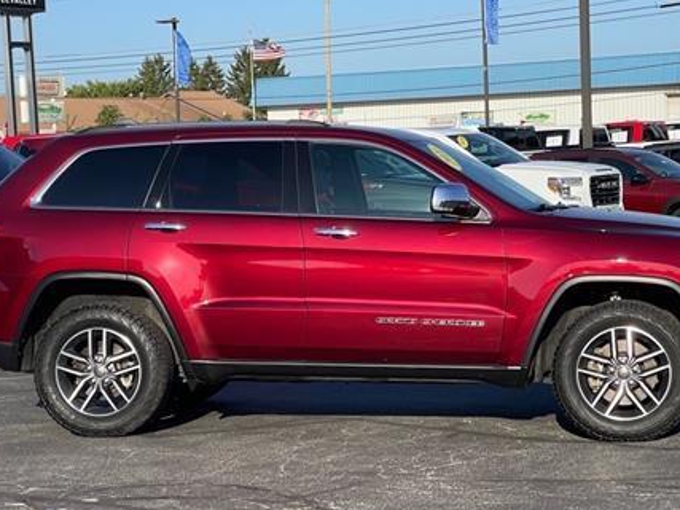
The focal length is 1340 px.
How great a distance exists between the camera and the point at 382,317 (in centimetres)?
758

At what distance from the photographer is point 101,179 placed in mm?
8268

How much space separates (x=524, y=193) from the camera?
8270mm

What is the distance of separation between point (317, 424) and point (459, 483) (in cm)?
175

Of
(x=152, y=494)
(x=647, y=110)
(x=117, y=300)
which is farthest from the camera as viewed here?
(x=647, y=110)

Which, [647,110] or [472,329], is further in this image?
[647,110]

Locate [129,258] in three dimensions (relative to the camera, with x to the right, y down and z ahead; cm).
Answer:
(-124, 2, 795)

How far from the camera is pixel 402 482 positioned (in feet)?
22.5

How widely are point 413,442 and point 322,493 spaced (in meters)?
1.17

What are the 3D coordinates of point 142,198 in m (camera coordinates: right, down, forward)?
(-1.19, -0.34, 8.13)

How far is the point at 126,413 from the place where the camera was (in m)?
8.10

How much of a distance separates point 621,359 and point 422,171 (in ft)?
5.14

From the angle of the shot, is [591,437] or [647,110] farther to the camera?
[647,110]

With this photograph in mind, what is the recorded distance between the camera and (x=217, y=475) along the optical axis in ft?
23.4

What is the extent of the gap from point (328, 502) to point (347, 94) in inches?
2876

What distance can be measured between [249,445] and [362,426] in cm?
78

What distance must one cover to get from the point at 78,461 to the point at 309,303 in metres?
1.58

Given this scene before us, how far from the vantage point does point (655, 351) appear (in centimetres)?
751

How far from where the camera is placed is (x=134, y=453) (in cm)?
776

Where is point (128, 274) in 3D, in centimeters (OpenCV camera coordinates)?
(-125, 12, 797)

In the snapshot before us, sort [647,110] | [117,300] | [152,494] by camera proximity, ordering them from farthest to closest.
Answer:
[647,110] → [117,300] → [152,494]

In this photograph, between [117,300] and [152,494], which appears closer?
[152,494]

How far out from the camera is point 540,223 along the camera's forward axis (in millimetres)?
7600
